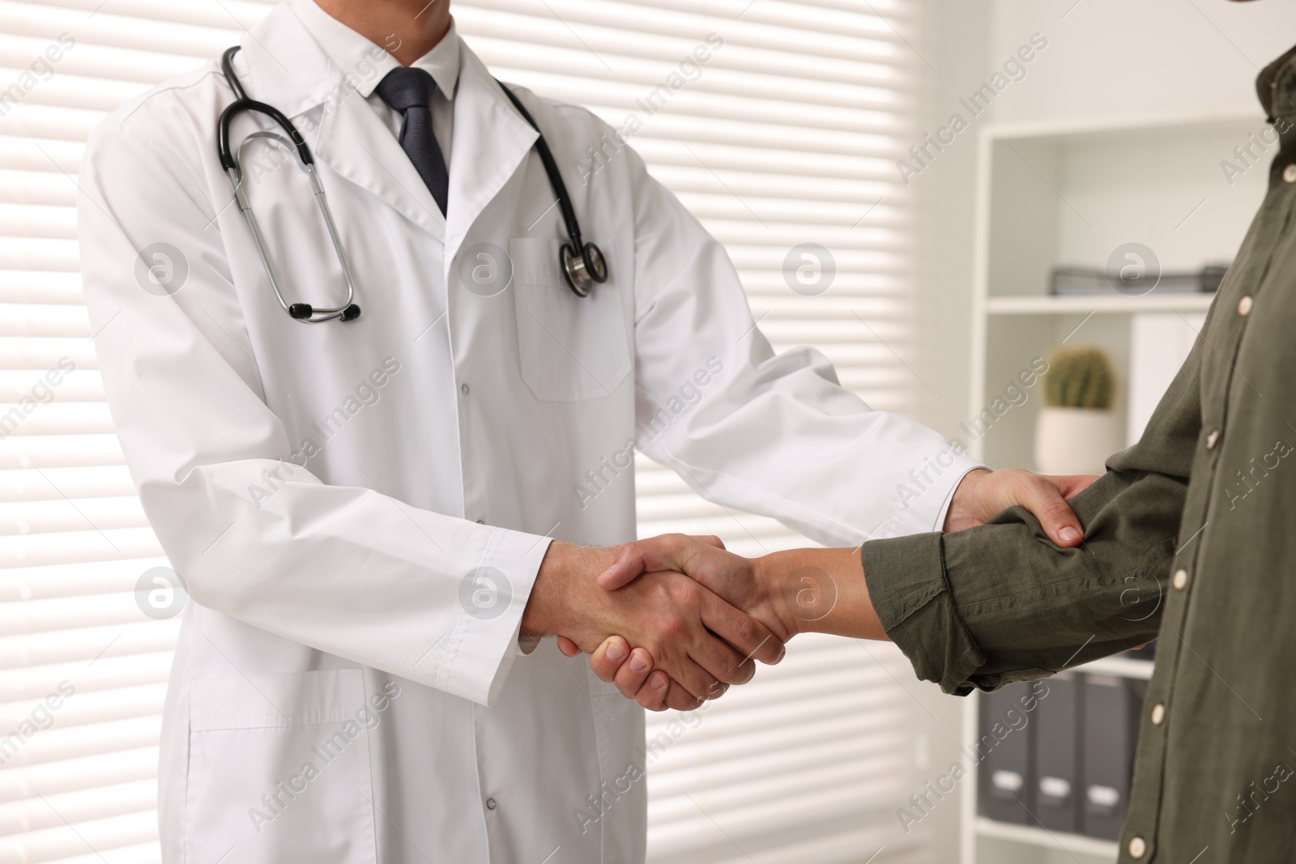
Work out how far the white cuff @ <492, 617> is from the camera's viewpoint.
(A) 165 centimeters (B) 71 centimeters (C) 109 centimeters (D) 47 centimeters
(A)
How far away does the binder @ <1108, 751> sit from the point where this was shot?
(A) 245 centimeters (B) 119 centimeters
(A)
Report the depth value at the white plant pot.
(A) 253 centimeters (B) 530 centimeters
(A)
